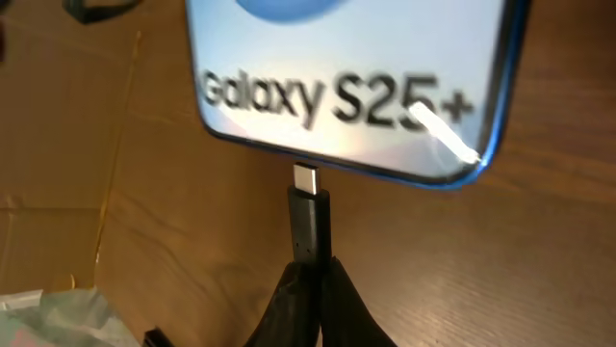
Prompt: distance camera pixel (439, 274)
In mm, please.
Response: 279 millimetres

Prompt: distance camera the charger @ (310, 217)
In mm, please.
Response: 87 millimetres

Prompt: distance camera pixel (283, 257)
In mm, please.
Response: 399 millimetres

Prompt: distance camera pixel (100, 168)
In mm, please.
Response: 783 millimetres

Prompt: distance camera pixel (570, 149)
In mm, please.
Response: 230 millimetres

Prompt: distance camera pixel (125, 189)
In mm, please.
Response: 738 millimetres

